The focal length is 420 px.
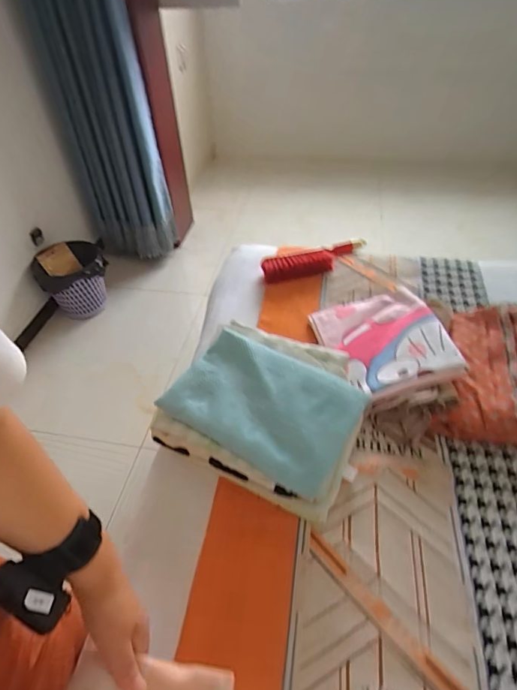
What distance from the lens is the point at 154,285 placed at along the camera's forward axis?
72.04 inches

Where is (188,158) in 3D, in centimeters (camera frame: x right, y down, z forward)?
(-40.1, -106.7, 239.1)

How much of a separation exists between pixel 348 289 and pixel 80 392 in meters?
1.054

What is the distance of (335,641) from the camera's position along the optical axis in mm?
511

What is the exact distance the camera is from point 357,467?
67.2cm

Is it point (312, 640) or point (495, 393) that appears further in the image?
point (495, 393)

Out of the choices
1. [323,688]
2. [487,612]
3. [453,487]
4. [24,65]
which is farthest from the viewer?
[24,65]

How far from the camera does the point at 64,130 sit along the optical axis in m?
1.474

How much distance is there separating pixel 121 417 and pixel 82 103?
3.559 feet

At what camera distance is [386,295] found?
0.933 metres

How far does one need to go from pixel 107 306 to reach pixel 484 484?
150.5cm

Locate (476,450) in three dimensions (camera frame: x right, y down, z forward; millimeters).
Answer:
(356, 172, 690)

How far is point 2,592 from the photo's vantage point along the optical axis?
34.0 centimetres

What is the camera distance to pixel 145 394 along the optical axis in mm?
1548

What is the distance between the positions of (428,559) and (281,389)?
12.14 inches

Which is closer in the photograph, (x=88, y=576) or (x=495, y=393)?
(x=88, y=576)

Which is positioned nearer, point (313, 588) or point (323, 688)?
point (323, 688)

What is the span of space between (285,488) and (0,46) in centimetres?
149.3

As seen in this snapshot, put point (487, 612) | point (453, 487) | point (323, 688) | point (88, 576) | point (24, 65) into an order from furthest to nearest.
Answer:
1. point (24, 65)
2. point (453, 487)
3. point (487, 612)
4. point (323, 688)
5. point (88, 576)

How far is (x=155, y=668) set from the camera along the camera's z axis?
1.386ft

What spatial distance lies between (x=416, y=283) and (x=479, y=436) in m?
0.407

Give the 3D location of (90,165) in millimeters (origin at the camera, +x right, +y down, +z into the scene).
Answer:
(-644, -687, 1590)

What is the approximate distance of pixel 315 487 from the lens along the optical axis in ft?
1.813
